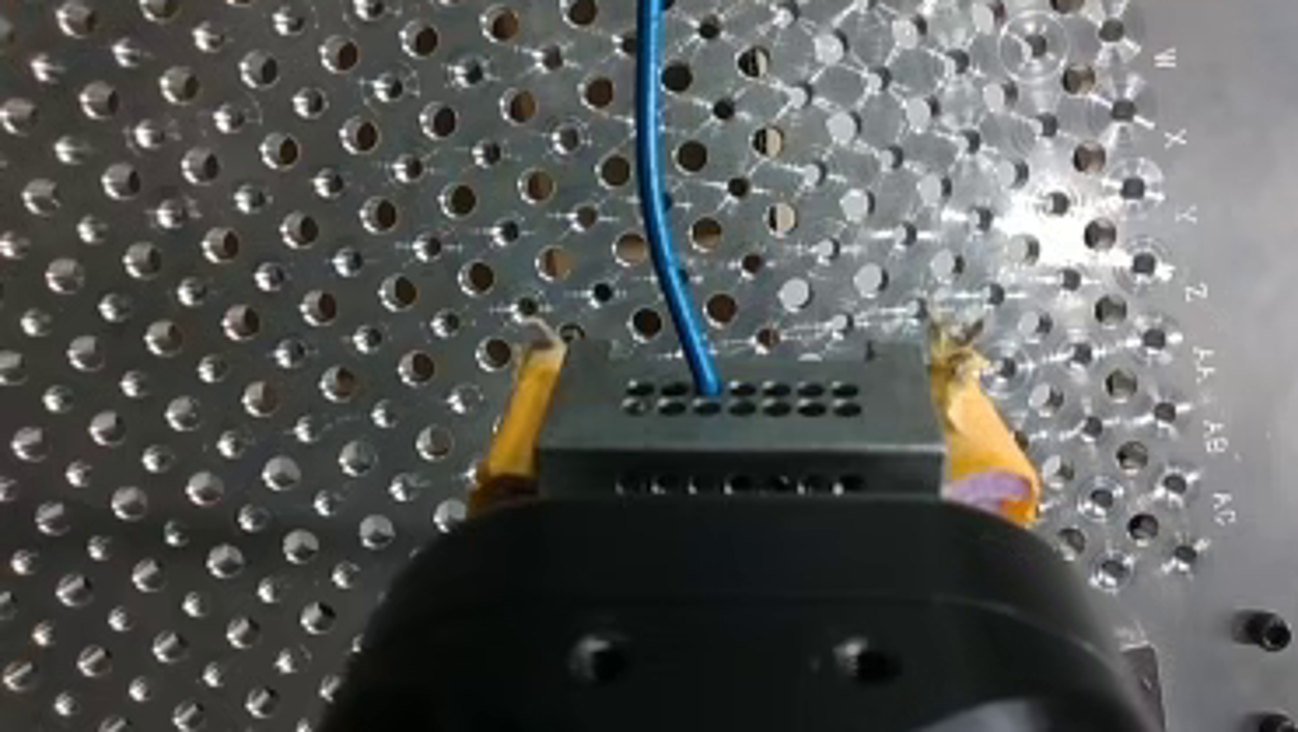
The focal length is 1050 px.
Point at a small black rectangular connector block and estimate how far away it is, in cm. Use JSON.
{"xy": [816, 425], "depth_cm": 10.9}
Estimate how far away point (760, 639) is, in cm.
7.5
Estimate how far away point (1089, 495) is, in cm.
29.9
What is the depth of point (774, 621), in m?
0.077
